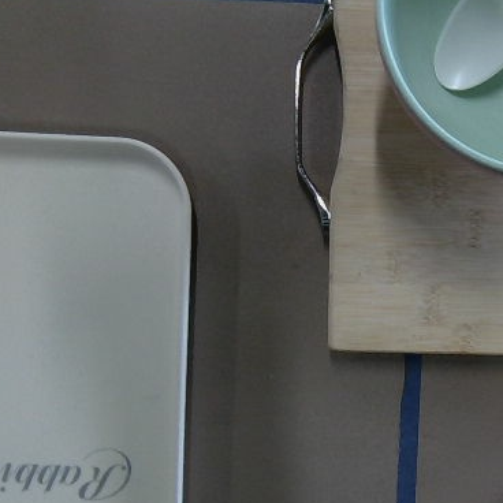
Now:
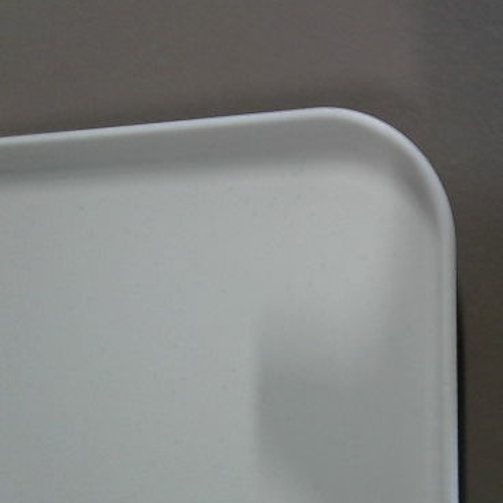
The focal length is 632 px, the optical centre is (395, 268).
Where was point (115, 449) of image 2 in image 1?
out of view
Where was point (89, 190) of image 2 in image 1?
out of view
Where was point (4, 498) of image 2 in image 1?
out of view
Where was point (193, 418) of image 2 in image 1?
out of view
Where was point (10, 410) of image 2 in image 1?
out of view
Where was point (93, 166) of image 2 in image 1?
out of view
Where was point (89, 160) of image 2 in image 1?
out of view
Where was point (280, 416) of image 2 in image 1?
out of view
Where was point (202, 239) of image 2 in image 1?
out of view
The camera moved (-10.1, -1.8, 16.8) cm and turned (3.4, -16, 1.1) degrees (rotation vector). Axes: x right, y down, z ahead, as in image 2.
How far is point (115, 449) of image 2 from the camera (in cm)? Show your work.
In image 1: out of view, so can't triangulate
Depth ≈ 20.0 cm
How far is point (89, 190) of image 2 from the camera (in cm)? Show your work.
In image 1: out of view, so can't triangulate
Depth ≈ 20.8 cm
